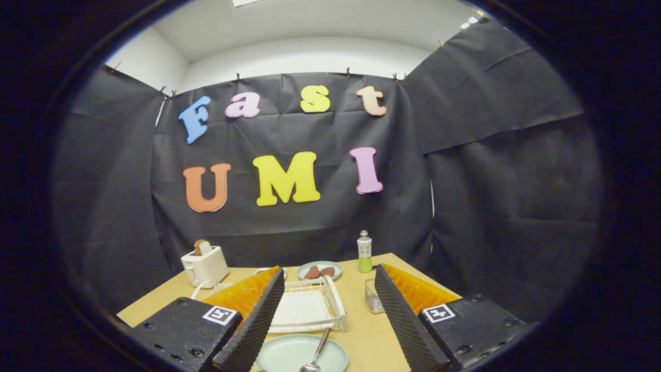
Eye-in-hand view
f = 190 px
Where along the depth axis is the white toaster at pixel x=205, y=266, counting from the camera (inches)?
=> Close to 20in.
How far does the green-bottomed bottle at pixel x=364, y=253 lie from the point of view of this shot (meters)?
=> 0.67m from the camera.
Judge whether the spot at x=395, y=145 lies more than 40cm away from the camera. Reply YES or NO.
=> YES
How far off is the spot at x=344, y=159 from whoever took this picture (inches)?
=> Somewhere near 39in.
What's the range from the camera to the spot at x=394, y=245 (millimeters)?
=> It's 978mm away.
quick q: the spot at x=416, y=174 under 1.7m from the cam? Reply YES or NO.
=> YES
